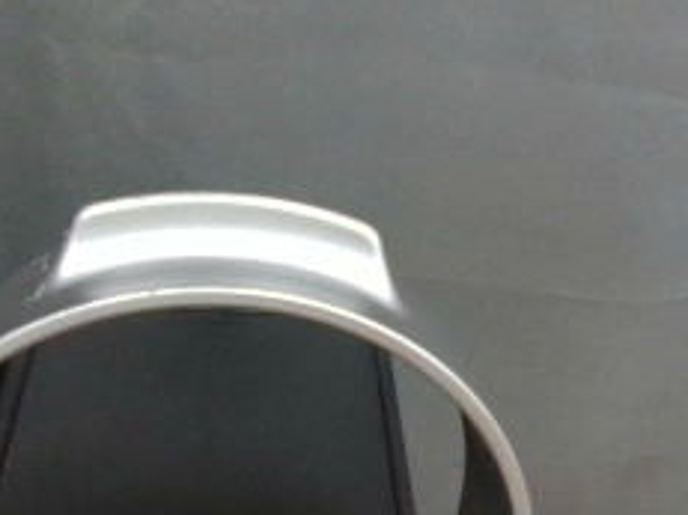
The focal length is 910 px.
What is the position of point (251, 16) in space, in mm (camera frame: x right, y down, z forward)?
(-41, -108, 408)

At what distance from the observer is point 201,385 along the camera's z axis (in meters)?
0.287

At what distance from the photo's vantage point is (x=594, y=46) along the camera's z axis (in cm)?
45.2

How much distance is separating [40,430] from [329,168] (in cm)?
23.3

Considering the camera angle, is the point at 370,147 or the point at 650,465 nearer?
the point at 370,147

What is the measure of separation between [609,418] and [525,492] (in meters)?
0.450

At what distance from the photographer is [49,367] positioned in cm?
28.3

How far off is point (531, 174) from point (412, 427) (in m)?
0.180

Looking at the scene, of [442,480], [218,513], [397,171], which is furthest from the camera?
[442,480]

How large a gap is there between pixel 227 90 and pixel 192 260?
0.947 ft

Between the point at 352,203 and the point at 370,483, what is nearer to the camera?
the point at 370,483

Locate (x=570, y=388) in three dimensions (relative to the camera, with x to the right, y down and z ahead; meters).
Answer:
(0.142, 0.082, 0.568)

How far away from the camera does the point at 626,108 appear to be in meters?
0.473

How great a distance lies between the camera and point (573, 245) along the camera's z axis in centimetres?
51.5

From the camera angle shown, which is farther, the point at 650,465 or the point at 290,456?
the point at 650,465

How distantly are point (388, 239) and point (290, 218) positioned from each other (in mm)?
347

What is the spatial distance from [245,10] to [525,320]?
249 millimetres

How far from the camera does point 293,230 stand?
153 millimetres

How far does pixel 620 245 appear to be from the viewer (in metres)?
0.519

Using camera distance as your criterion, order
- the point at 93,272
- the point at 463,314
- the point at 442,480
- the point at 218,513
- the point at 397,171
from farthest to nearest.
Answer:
the point at 442,480 → the point at 463,314 → the point at 397,171 → the point at 218,513 → the point at 93,272

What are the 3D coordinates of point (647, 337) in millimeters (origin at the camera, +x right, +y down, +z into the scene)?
(187, 49, 558)

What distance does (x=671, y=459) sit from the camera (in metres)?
0.621

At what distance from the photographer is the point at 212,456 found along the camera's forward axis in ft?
0.875
